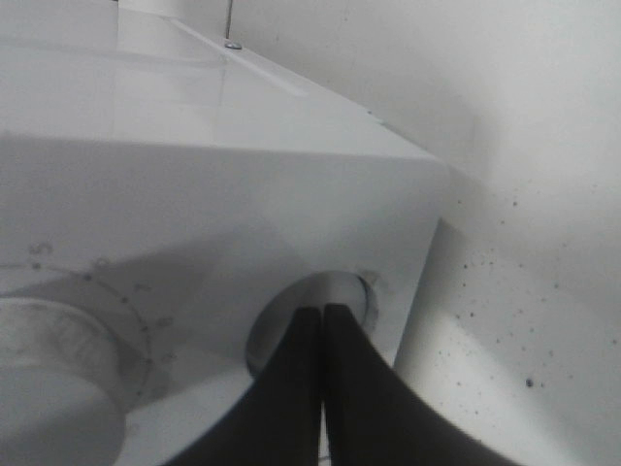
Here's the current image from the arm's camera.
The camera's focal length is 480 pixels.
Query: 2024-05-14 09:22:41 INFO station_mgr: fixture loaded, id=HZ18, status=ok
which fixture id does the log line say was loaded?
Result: HZ18
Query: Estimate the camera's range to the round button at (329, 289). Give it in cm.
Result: Looks like 11.1 cm.
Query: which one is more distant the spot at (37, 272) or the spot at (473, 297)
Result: That's the spot at (473, 297).
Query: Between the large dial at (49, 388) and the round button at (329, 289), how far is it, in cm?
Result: ~5.8 cm
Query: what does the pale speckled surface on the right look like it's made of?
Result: maybe painted board or stone
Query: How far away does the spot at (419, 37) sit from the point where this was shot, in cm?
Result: About 15.6 cm.
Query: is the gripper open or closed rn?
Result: looks closed
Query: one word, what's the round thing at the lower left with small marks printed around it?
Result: knob
